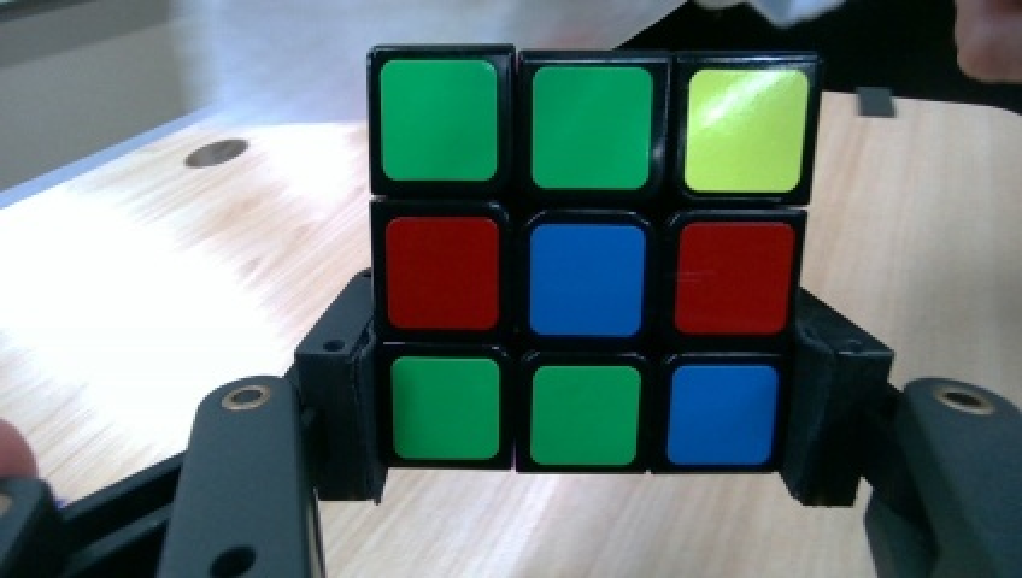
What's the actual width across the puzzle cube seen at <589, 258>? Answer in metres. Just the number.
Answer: 0.06
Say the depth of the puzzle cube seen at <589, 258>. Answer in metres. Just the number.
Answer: 0.07
